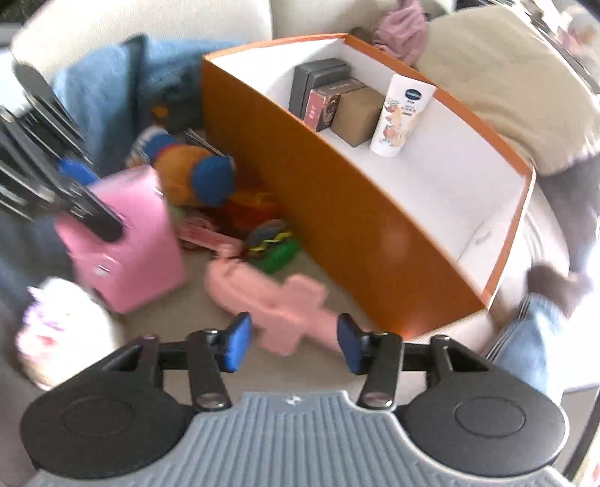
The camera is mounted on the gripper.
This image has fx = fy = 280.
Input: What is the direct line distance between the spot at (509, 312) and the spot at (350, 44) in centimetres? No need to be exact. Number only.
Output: 41
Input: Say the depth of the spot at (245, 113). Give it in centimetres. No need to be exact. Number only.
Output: 21
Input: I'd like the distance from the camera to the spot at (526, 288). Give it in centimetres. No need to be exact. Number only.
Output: 30
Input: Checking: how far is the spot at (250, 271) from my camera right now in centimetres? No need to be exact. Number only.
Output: 22
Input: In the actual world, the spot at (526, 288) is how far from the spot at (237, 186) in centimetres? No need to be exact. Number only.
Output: 40
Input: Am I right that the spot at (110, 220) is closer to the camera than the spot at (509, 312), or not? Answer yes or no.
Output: yes
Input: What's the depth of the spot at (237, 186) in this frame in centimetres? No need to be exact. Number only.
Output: 25
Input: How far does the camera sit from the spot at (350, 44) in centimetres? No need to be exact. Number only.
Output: 29
